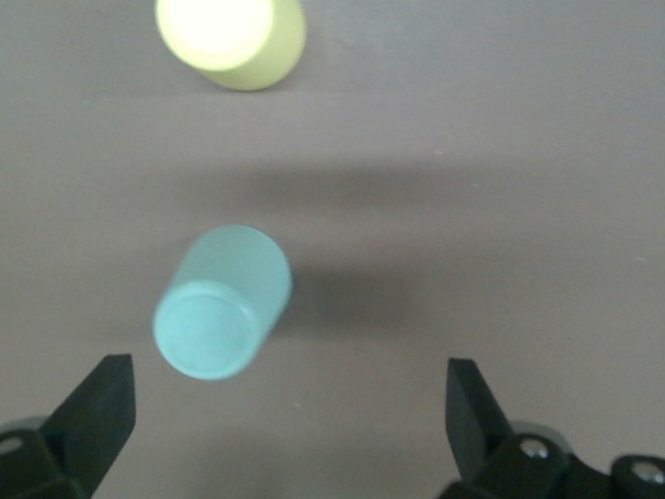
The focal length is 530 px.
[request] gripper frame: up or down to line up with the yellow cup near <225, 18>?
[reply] up
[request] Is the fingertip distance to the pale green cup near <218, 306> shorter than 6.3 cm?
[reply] no
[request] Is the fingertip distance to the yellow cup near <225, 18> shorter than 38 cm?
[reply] yes
